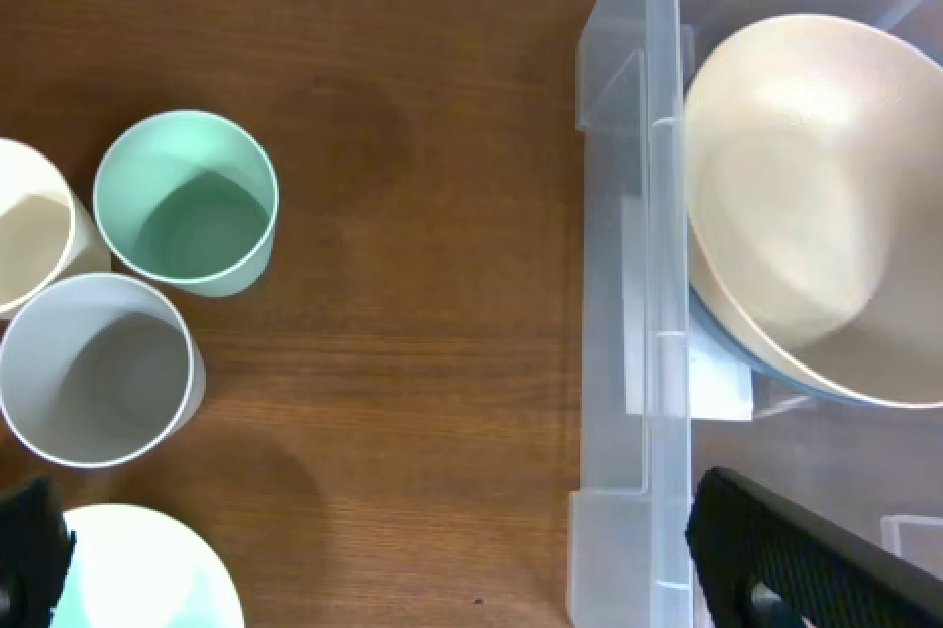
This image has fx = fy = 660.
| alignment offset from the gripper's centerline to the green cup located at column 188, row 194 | 10.5 centimetres left and 4.2 centimetres down. |
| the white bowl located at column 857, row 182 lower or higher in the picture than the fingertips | Higher. |
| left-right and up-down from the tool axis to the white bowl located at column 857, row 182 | 26.9 centimetres right and 4.3 centimetres down. |
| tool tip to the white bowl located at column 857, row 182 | 39.6 centimetres. |
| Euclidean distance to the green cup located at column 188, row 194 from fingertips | 28.5 centimetres. |
